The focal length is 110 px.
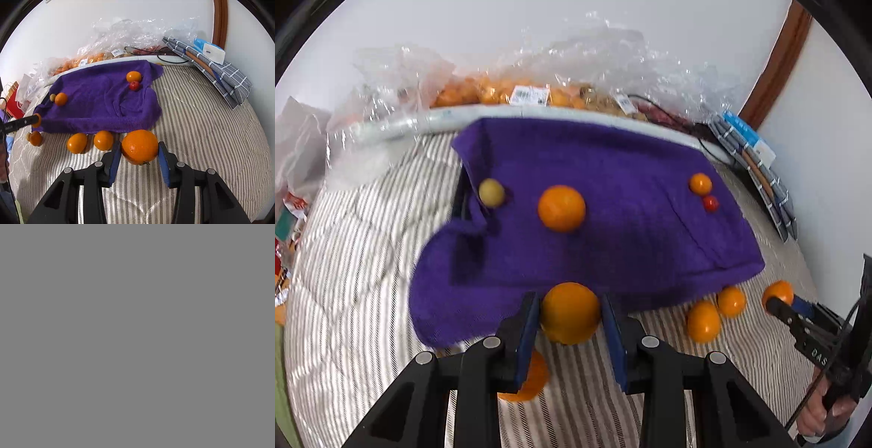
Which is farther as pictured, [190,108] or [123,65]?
[123,65]

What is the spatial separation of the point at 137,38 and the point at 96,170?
0.439 meters

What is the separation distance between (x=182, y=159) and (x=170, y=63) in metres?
0.283

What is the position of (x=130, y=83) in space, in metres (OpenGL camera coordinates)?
(-0.020, 0.075, -0.230)

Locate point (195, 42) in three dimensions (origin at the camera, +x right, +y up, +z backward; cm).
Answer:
(23.3, 31.2, -31.4)

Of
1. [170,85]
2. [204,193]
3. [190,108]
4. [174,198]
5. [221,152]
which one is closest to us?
[204,193]

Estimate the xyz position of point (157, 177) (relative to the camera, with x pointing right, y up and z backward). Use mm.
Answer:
(25, -85, -131)

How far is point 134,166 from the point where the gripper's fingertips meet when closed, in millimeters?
41

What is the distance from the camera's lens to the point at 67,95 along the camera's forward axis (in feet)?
0.801

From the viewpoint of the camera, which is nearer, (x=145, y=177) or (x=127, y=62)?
(x=145, y=177)

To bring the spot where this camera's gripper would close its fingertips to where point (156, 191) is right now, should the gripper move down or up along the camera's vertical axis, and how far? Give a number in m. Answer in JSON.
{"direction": "down", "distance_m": 0.065}

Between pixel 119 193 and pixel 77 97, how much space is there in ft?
0.820

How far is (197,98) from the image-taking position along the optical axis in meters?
0.217

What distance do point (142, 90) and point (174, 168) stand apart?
16.4 centimetres

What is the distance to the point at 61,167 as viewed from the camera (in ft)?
0.471

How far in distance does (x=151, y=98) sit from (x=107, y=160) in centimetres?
12.8

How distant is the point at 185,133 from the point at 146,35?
0.391 m

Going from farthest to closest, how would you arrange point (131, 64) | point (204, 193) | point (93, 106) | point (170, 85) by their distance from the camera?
point (131, 64), point (170, 85), point (93, 106), point (204, 193)

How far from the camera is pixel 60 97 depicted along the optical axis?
22.5cm

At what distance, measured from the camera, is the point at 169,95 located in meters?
0.228

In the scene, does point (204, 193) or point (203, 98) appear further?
point (203, 98)

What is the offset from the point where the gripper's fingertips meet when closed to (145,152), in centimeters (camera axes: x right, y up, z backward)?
(0.5, 0.3, 3.2)

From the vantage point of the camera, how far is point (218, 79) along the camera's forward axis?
19.2cm

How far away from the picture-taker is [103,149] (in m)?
0.150

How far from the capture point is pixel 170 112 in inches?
7.88

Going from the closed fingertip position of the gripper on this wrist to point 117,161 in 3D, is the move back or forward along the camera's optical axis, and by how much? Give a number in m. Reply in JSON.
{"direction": "back", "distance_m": 0.043}

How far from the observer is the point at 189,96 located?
220mm
